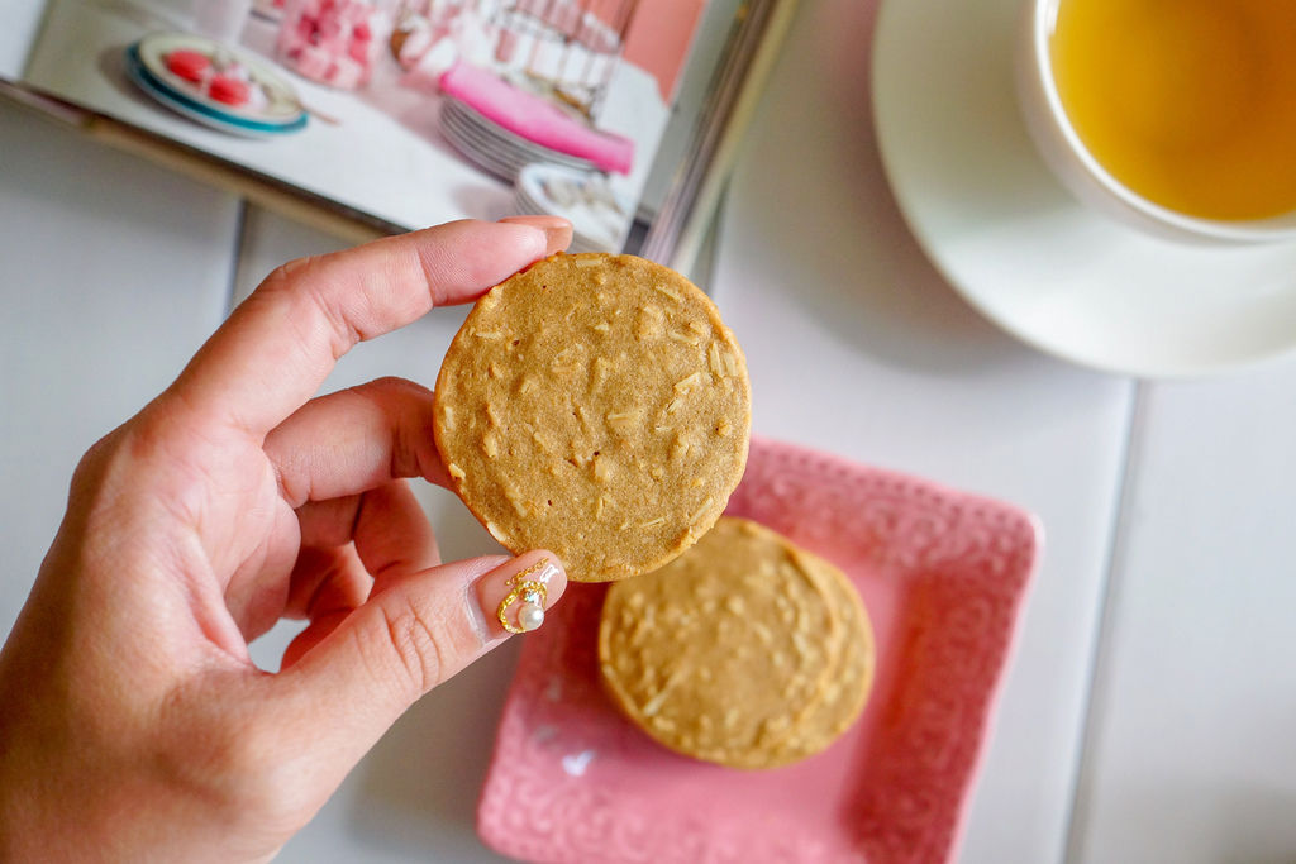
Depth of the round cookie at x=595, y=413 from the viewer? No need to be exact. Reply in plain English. I'd estimate 22 centimetres.
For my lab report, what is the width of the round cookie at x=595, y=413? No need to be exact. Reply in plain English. Looks like 6 centimetres.
